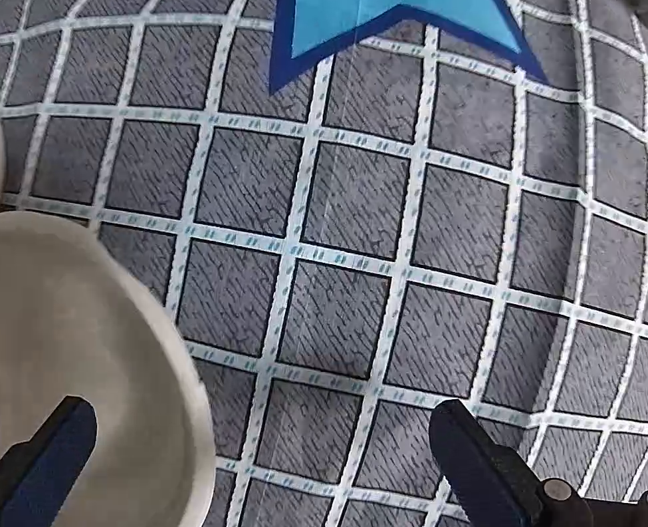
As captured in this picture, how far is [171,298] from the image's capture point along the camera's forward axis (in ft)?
0.53

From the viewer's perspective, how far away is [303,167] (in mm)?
161

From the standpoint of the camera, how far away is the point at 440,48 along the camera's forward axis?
0.16 metres

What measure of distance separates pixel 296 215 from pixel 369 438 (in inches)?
3.86

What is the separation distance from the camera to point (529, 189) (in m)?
0.16

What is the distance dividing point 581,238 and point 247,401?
6.56 inches

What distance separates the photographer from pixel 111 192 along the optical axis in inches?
6.34

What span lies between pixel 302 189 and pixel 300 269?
0.104ft

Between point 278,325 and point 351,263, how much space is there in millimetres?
38

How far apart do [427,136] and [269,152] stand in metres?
0.07

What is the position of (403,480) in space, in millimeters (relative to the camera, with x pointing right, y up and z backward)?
(39, -95, -163)

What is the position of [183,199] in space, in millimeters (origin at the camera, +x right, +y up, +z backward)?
(-58, 27, -161)

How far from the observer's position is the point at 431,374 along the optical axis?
0.16 metres

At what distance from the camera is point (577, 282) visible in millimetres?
163

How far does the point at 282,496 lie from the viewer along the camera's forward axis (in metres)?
0.16

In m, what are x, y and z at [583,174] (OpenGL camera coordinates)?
(0.125, 0.042, -0.163)

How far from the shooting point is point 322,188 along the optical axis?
161 mm

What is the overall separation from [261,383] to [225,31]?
0.16 meters
